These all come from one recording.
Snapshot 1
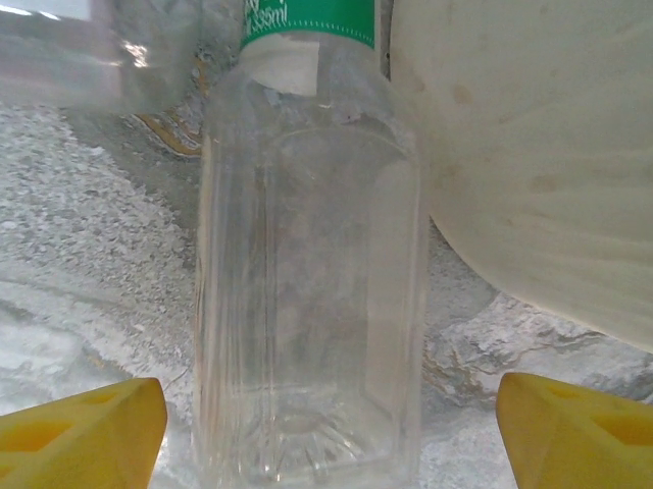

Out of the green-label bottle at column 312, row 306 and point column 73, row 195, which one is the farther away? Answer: green-label bottle at column 312, row 306
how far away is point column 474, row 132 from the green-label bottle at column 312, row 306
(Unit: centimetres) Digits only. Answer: 8.0
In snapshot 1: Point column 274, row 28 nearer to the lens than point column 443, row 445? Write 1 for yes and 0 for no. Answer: 1
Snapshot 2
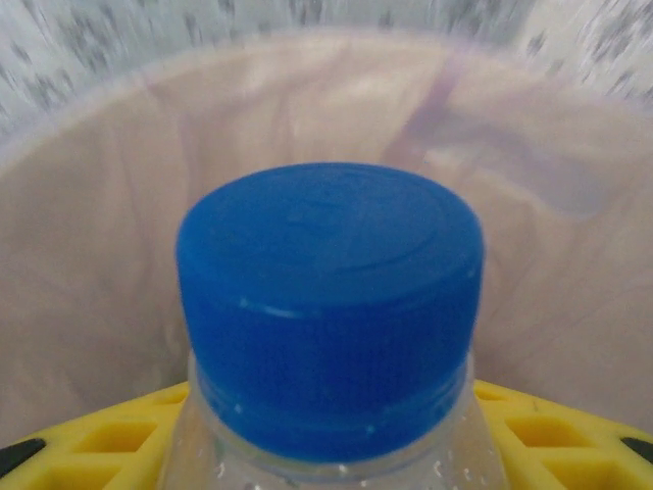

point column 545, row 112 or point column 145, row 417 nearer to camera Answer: point column 145, row 417
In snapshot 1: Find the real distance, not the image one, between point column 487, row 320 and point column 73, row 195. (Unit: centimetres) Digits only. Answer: 17.1
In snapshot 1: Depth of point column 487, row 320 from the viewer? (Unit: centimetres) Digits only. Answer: 18.2
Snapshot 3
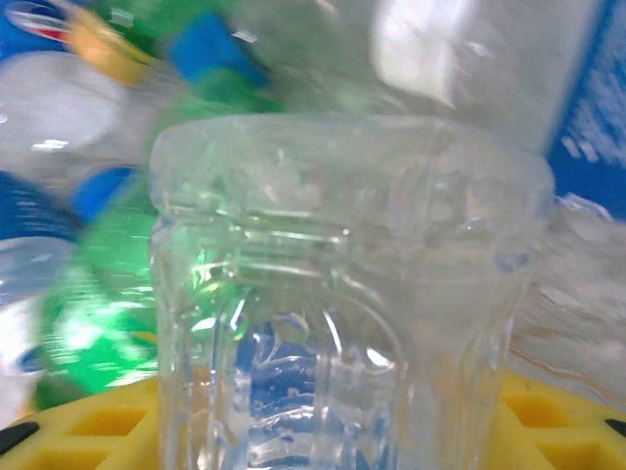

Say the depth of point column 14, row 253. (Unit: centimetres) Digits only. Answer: 15.9
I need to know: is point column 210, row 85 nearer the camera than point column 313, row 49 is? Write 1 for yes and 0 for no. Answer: 1
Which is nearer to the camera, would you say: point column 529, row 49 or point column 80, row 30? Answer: point column 529, row 49
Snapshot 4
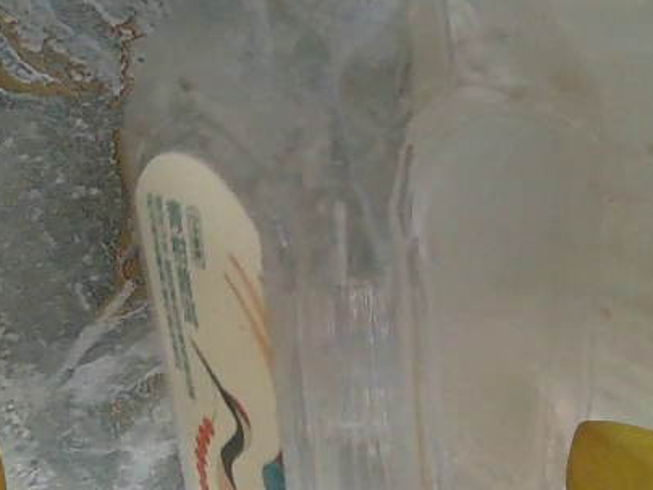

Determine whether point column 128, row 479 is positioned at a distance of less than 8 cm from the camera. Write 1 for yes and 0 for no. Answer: 0
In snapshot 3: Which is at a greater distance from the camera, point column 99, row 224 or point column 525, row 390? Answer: point column 99, row 224
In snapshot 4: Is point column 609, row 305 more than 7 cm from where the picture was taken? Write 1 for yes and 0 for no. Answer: 1
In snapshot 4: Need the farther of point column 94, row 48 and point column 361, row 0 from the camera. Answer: point column 94, row 48
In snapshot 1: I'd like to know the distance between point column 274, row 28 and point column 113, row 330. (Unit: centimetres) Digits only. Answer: 10.5
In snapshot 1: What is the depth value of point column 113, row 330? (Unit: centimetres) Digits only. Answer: 13.0
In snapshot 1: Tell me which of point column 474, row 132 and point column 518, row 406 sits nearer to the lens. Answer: point column 518, row 406
